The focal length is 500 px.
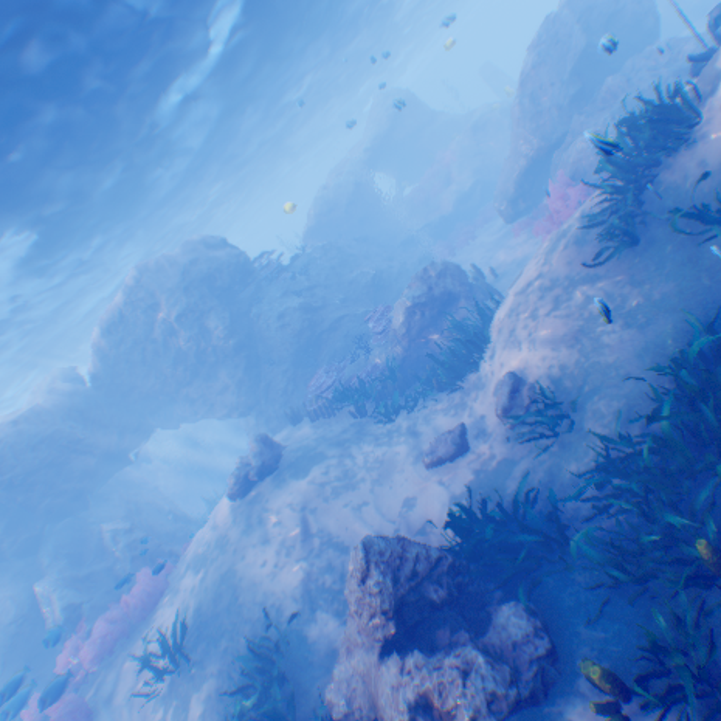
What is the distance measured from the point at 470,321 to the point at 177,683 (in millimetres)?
11422

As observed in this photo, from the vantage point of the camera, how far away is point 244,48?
59.2ft

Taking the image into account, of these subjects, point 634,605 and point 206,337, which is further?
point 206,337

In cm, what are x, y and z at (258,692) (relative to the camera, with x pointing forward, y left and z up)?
(914, 177, -579)

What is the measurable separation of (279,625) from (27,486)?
37.7 ft

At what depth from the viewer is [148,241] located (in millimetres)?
29080

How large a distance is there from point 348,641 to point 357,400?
7.87m

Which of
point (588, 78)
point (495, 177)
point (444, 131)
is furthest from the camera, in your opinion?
point (444, 131)

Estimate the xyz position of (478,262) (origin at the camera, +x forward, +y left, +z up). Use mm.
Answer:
(21821, -5309, 4411)

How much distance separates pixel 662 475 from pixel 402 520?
17.7 ft

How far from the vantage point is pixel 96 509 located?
18.6m

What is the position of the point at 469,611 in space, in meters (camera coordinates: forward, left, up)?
(7.46, -1.61, -3.66)

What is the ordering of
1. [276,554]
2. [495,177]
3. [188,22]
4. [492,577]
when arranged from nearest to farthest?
[492,577] < [276,554] < [188,22] < [495,177]

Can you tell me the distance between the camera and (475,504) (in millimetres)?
9719

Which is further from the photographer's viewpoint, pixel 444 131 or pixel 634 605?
pixel 444 131

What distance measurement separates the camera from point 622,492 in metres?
7.29

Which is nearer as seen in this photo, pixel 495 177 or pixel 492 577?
pixel 492 577

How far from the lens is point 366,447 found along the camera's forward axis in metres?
13.4

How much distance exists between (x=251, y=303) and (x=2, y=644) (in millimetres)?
13431

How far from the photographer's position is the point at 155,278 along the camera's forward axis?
1951 cm

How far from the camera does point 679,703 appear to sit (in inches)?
199

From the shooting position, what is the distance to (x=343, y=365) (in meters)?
17.6

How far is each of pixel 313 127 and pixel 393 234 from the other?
1683 cm
